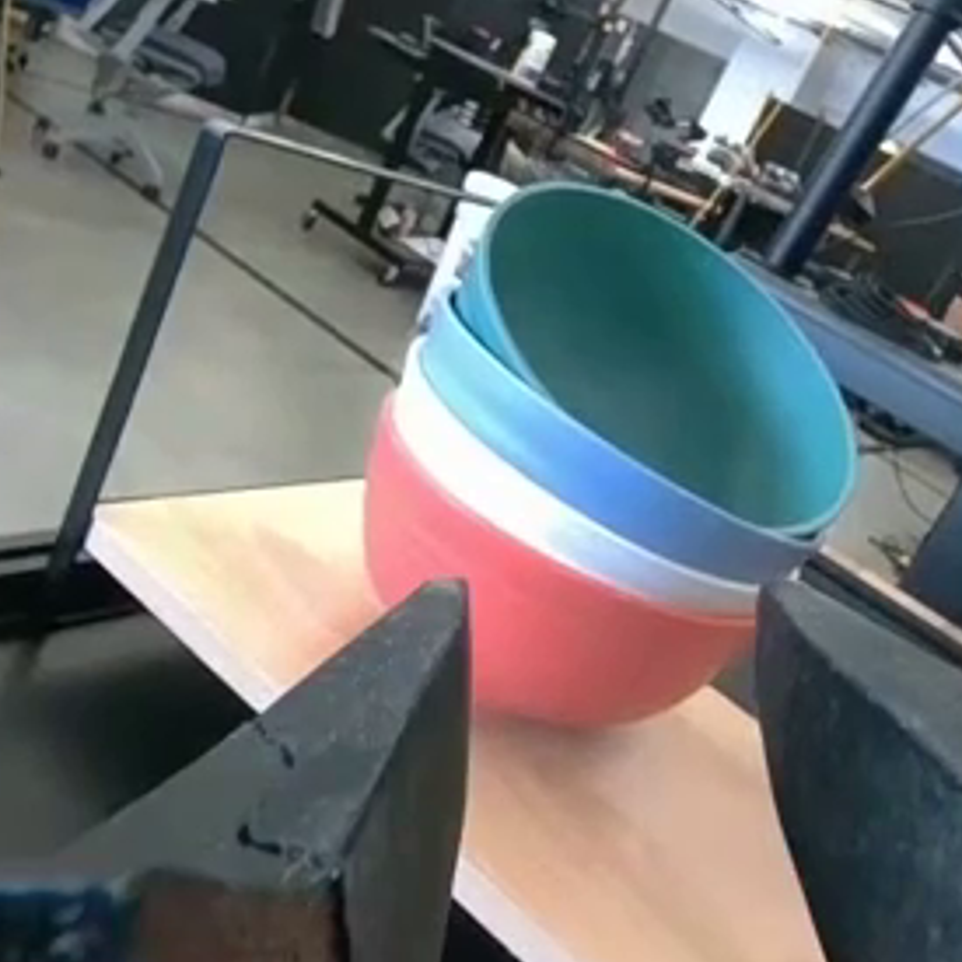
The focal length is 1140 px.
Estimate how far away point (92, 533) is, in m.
0.378
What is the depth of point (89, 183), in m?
4.619
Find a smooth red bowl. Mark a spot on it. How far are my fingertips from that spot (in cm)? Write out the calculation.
Where the fingertips would meet: pixel (619, 629), depth: about 11.0 cm
Smooth red bowl: pixel (592, 659), depth: about 33.7 cm
Forward = object depth - fingertip depth = 33.7 - 11.0 = 22.7 cm
Right of the fingertips: about 1.3 cm
Down from the fingertips: about 4.9 cm
Total distance = sqrt(forward^2 + right^2 + down^2) = sqrt(22.7^2 + 1.3^2 + 4.9^2) = 23.3 cm
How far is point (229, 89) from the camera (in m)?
5.454
